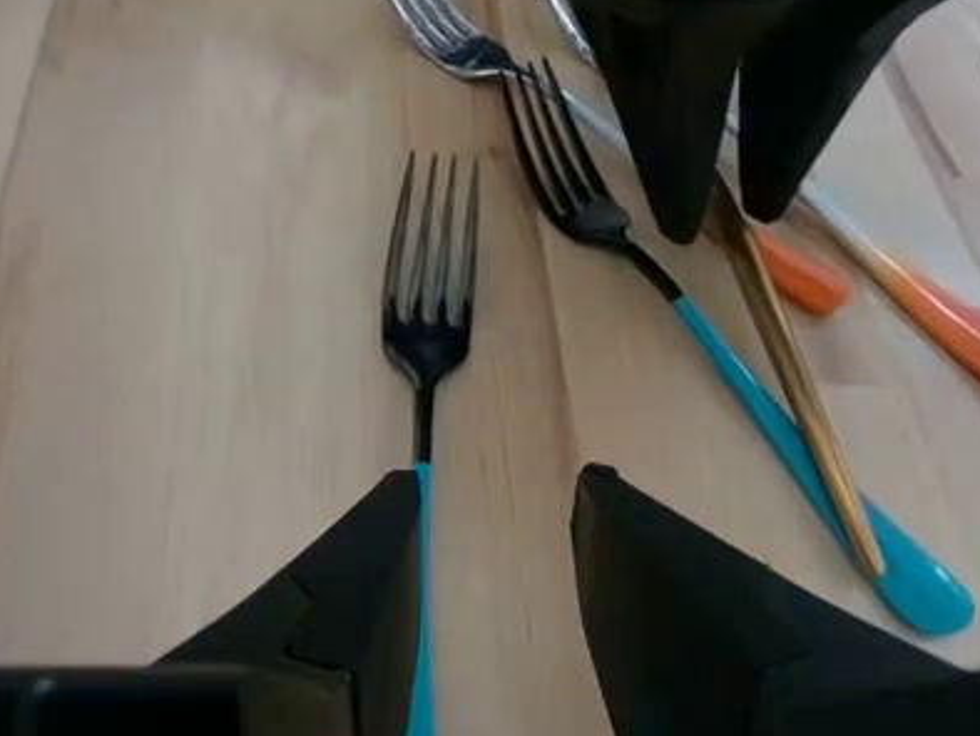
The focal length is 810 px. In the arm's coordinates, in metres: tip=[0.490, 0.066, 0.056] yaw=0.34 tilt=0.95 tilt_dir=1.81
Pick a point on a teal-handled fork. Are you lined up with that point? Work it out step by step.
Teal-handled fork: pixel (424, 317)
Going straight down, the gripper lands at: (438, 627)
Gap right in the picture: about -0.004 m
Gap up in the picture: about 0.073 m
Picture right, in the arm's axes = (cos(yaw), sin(yaw)) = (cos(0.34), sin(0.34)) = (0.943, 0.333)
Picture up, in the arm's axes = (-sin(yaw), cos(yaw)) = (-0.333, 0.943)
Move = gap right * picture right + gap up * picture up = -0.004 * (0.943, 0.333) + 0.073 * (-0.333, 0.943) = (-0.028, 0.068) m
New position = tip + move = (0.490, 0.066) + (-0.028, 0.068) = (0.462, 0.134) m
Distance to move = sqrt((-0.028)^2 + 0.068^2) = 0.074 m
Lined up (within 0.02 m)? 0.074 >= 0.02, so no
